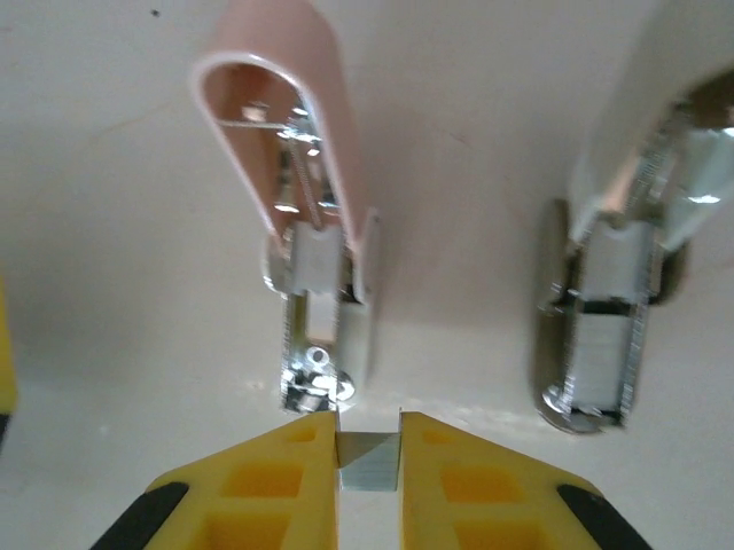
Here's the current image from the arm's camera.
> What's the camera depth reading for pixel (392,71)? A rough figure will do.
125 mm.
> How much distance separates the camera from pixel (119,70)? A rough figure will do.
140 mm.
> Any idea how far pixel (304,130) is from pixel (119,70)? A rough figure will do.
101 mm.
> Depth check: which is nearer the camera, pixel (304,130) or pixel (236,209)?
Pixel (304,130).
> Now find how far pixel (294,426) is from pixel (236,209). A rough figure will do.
81 mm.
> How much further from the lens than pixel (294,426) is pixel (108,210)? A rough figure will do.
67 mm.
